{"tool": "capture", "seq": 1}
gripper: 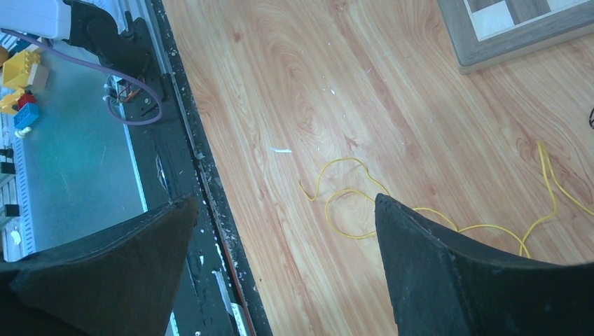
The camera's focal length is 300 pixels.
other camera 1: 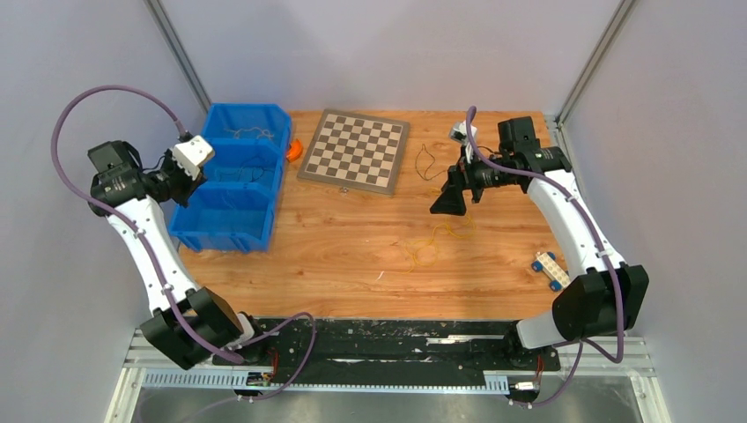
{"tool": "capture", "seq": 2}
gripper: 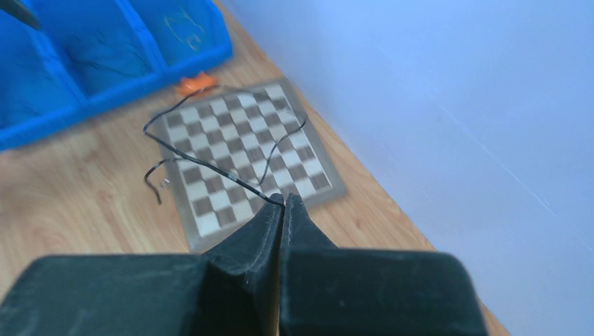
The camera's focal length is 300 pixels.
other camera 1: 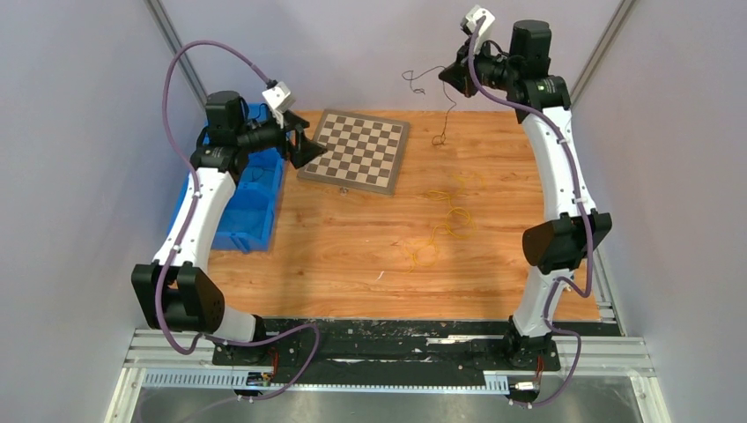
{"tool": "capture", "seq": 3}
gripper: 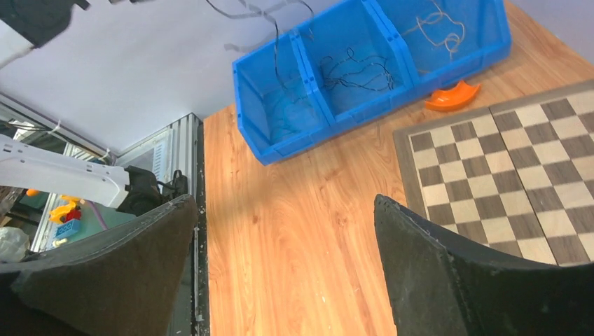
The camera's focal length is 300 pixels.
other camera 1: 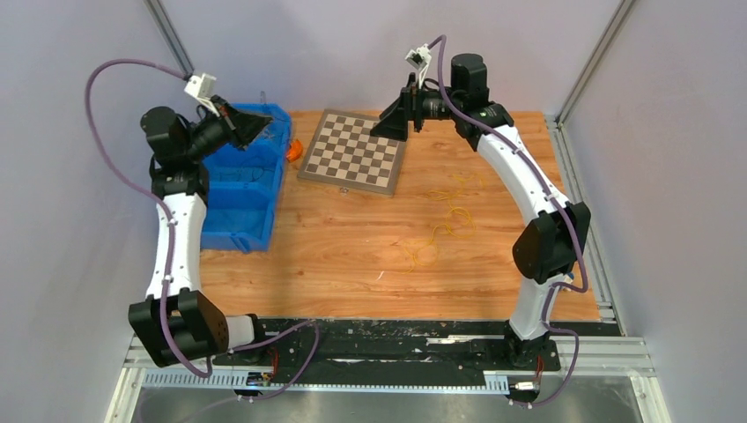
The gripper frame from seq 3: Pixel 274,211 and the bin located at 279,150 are 116 mm apart.
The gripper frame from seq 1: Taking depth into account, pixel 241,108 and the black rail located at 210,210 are 164 mm apart.
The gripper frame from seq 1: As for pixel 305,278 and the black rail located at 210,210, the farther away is the black rail located at 210,210.
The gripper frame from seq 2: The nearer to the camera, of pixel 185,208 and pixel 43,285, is pixel 43,285.
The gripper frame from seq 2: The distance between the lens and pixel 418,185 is 498 mm.
